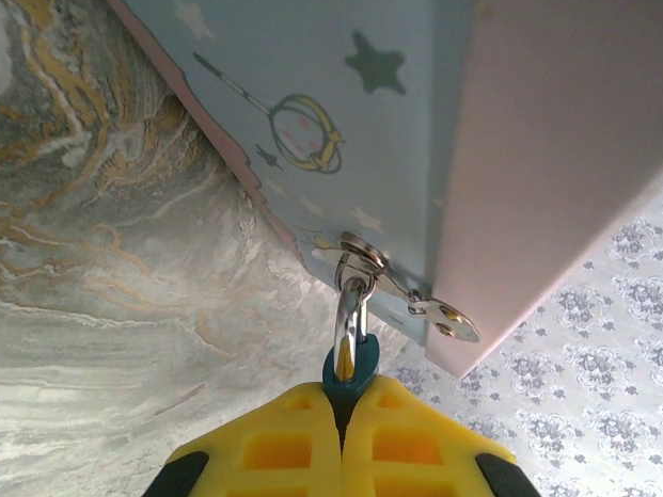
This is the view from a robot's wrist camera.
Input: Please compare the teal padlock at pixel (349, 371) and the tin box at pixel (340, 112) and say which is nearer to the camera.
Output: The tin box
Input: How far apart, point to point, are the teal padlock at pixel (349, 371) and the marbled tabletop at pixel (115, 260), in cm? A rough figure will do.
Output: 7cm
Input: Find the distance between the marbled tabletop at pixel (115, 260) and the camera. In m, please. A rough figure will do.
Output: 0.11m
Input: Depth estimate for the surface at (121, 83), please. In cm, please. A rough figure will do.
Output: 8cm
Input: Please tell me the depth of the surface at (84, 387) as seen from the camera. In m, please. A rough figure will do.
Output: 0.12m
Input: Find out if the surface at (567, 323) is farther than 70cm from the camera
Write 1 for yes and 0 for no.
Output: 0
